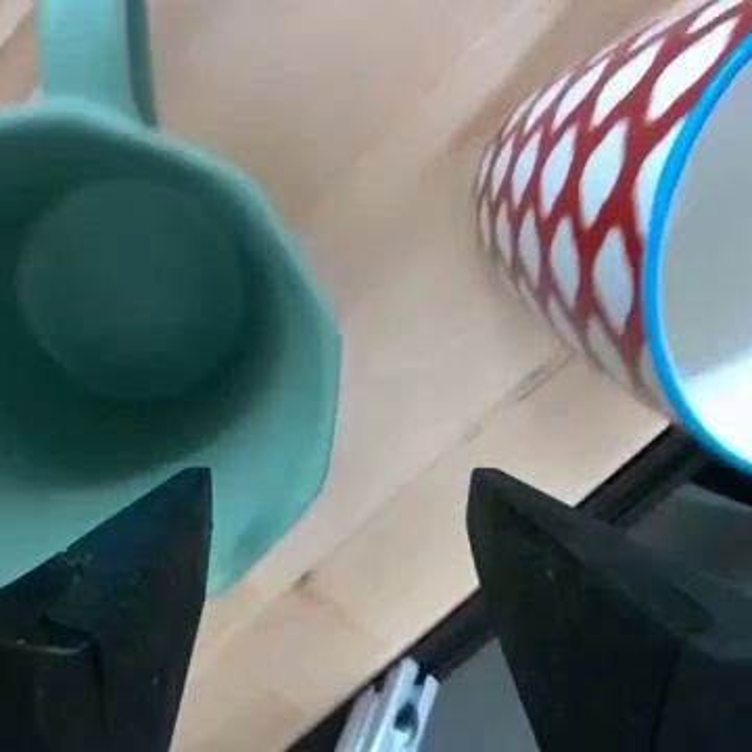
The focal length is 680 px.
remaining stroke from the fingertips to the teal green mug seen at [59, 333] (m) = 0.096
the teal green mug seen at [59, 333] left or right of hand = left
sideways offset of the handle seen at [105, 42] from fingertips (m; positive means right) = -0.038
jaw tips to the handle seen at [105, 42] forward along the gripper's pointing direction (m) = 0.018
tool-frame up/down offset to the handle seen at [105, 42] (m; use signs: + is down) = -0.069
